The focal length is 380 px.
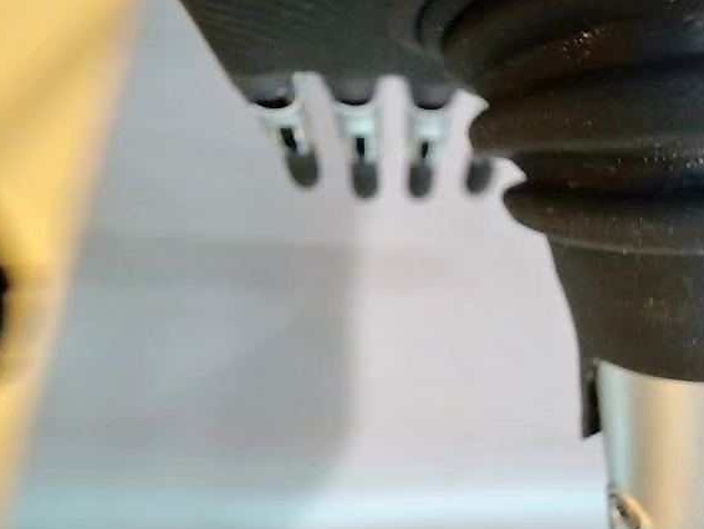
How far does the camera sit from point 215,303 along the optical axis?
22.98 inches

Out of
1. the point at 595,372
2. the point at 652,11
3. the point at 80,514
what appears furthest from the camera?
the point at 80,514

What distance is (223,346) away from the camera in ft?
1.886

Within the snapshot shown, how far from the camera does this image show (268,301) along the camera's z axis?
23.41 inches

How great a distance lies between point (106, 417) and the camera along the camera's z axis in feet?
1.761

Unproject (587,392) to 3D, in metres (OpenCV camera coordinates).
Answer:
(0.071, 0.038, 0.108)

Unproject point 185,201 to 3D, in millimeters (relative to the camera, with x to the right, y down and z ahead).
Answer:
(-257, -99, 605)

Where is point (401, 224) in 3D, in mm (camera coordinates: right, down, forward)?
(87, -70, 649)

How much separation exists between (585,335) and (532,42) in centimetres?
7.4

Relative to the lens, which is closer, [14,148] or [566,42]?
[566,42]

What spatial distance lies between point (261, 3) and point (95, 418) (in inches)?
24.55

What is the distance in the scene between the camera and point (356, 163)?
7.16 inches

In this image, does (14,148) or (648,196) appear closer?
(648,196)

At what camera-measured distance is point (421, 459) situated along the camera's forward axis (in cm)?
58.7

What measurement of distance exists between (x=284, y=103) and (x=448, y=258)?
545 millimetres

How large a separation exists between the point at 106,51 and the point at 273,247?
335mm

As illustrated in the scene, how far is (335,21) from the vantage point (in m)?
0.076

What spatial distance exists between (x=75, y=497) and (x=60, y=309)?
0.250 m

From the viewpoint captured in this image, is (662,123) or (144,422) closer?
(662,123)

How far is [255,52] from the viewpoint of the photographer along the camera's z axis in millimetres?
90

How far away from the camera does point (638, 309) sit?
0.075 m

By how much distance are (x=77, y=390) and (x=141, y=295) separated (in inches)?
5.77

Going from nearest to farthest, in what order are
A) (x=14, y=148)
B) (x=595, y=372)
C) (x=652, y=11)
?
(x=652, y=11) < (x=595, y=372) < (x=14, y=148)
